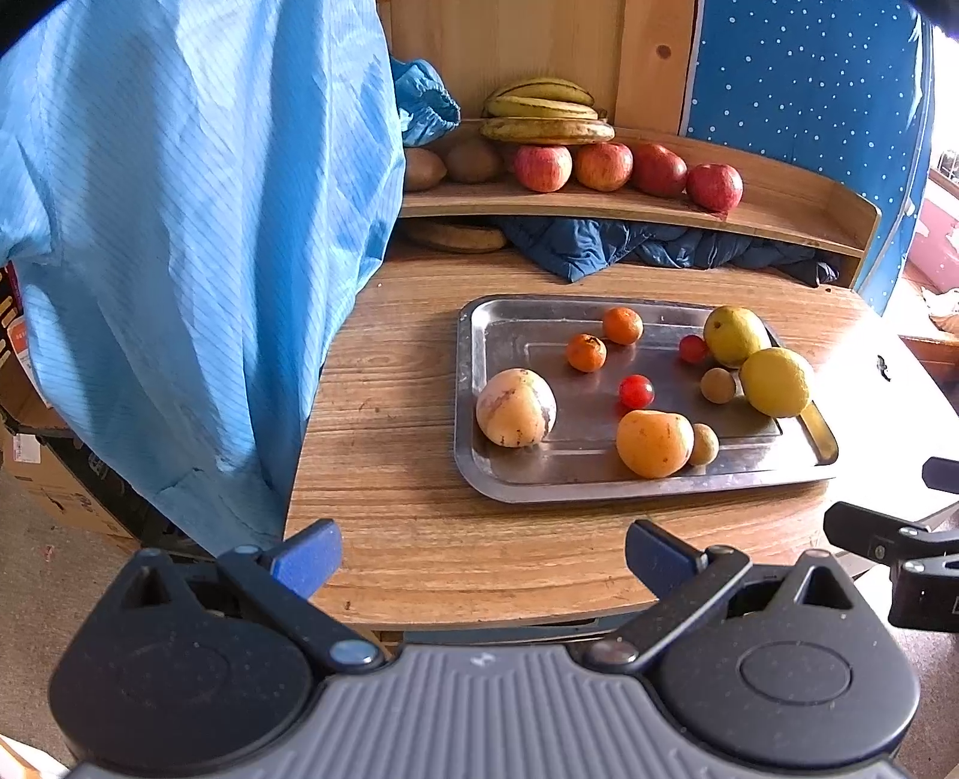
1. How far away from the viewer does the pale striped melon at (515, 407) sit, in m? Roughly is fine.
0.25 m.
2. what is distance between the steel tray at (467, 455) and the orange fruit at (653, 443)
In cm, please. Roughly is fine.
It's about 11 cm.
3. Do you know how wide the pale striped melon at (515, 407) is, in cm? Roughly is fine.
Probably around 5 cm.
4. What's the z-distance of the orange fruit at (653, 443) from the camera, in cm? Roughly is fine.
It's 24 cm away.
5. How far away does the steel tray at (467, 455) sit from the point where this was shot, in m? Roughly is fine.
Depth: 0.26 m.
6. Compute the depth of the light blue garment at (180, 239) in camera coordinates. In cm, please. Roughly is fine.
Depth: 19 cm.
